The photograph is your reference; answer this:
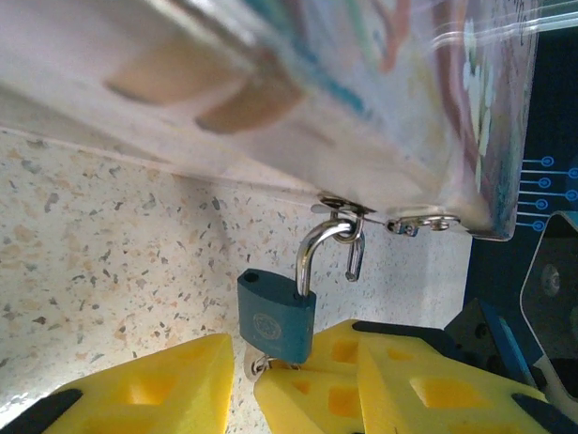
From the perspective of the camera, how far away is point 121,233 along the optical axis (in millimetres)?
105

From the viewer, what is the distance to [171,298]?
0.121 meters

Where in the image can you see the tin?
[272, 87]

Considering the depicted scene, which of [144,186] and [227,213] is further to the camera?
[227,213]

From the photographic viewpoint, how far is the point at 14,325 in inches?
3.37

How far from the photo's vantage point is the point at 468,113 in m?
0.070

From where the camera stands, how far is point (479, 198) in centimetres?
8.5

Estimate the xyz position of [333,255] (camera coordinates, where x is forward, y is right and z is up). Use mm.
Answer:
(212, 26, -23)

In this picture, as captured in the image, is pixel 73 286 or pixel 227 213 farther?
pixel 227 213

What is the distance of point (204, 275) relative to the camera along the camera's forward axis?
132 mm

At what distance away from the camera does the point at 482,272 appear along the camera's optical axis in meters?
0.652

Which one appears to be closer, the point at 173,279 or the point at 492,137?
the point at 492,137

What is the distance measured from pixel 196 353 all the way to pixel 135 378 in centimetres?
1.3

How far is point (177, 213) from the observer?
4.72 inches

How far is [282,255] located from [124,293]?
0.078 meters

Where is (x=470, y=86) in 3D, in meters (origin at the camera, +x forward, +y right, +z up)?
(0.070, 0.035, 0.025)

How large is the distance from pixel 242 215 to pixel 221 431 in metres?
0.080

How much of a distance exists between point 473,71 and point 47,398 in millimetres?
98
